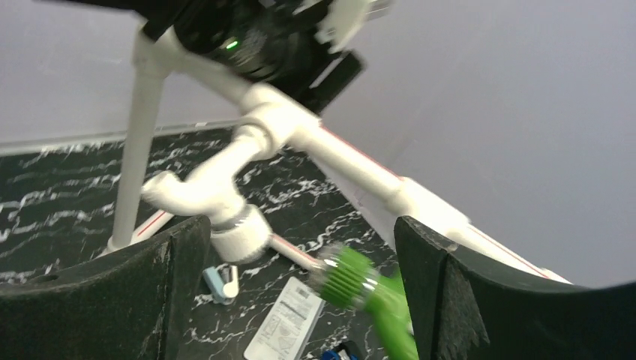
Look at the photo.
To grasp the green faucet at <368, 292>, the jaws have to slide right.
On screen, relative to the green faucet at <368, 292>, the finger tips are higher.
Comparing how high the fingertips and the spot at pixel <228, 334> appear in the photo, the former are higher.
